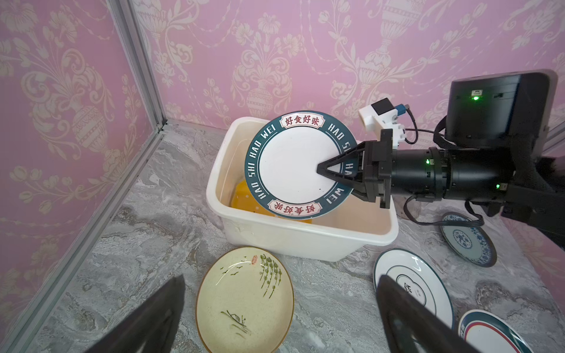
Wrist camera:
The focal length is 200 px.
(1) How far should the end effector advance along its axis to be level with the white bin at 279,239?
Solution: 223 mm forward.
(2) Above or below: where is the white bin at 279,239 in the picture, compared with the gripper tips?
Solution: Above.
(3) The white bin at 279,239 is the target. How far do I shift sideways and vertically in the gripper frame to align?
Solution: 3 mm right, then 186 mm down.
